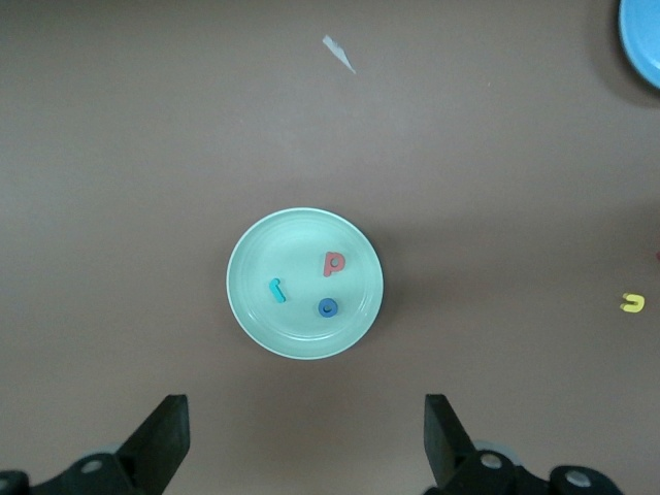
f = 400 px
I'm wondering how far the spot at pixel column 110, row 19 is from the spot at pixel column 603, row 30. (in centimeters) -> 57.8
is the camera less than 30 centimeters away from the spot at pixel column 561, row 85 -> Nope.
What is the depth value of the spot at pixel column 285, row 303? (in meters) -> 0.528
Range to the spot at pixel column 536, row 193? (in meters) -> 0.496
